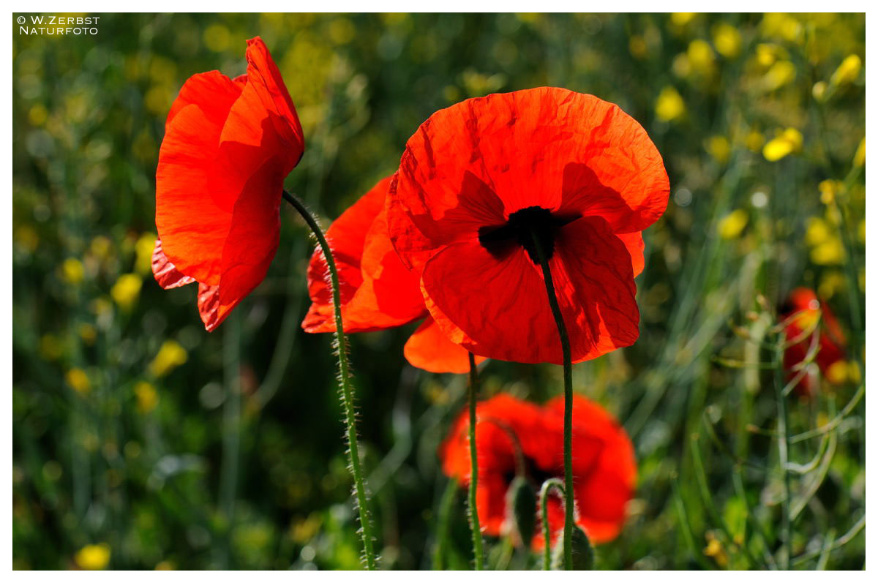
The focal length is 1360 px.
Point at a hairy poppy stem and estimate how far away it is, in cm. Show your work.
Location: (344, 388)
Opposite edges: (297, 198), (373, 570)
Apparent size = sqrt((373 - 297)**2 + (570 - 198)**2) = 380 px
Physical size ~ 9.0 cm
Depth = focal length * physical size / apparent size = 1360 * 9.0 / 380 = 32.2 cm
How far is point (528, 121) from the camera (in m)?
0.315
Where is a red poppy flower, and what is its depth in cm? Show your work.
Location: (224, 182)
Opposite edges: (205, 327), (250, 39)
Apparent size = sqrt((250 - 205)**2 + (327 - 39)**2) = 291 px
Physical size ~ 7.2 cm
Depth = focal length * physical size / apparent size = 1360 * 7.2 / 291 = 33.6 cm
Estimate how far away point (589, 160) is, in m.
0.321
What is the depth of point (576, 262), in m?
0.333
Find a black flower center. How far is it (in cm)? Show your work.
Location: (525, 232)
Opposite edges: (478, 241), (578, 218)
Apparent size = sqrt((578 - 478)**2 + (241 - 218)**2) = 103 px
Physical size ~ 2.5 cm
Depth = focal length * physical size / apparent size = 1360 * 2.5 / 103 = 33.0 cm
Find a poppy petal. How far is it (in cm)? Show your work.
Location: (528, 163)
Opposite edges: (399, 171), (660, 158)
Apparent size = sqrt((660 - 399)**2 + (171 - 158)**2) = 261 px
Physical size ~ 6.1 cm
Depth = focal length * physical size / apparent size = 1360 * 6.1 / 261 = 31.8 cm
